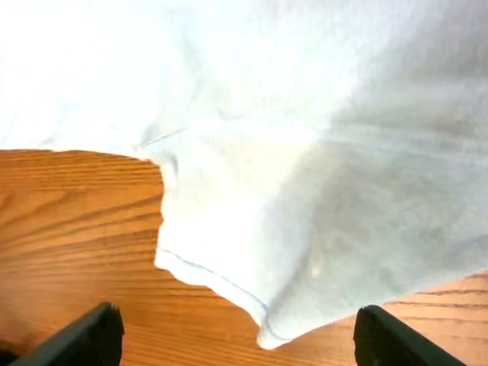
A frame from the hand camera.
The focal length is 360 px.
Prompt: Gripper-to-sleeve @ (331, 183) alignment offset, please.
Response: 4.6 cm right, 0.0 cm up

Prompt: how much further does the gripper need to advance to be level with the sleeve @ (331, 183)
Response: 9.3 cm

